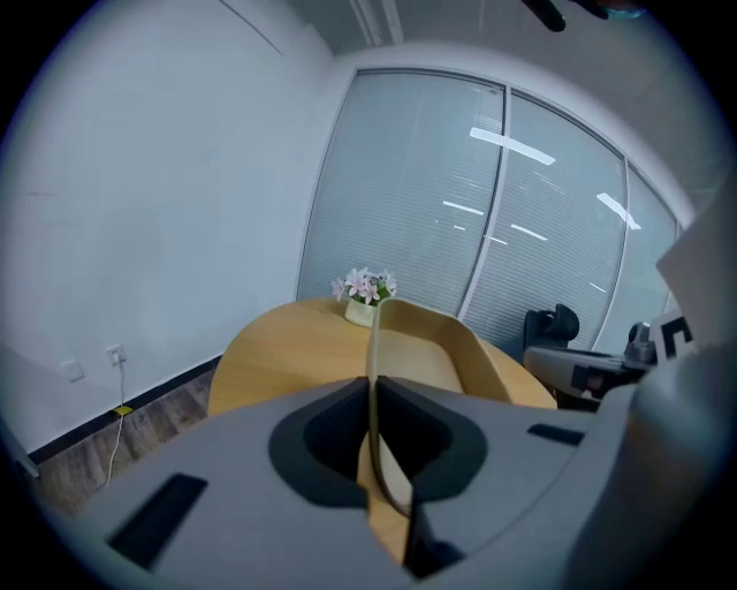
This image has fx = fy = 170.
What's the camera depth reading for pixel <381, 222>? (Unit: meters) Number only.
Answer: 0.912
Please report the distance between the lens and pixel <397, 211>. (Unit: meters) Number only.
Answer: 0.880
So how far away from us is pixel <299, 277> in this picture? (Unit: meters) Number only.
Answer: 1.104
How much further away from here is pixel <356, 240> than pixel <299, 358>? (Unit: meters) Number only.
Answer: 0.628
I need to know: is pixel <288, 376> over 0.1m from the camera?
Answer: Yes
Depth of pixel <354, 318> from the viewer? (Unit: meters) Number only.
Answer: 0.569
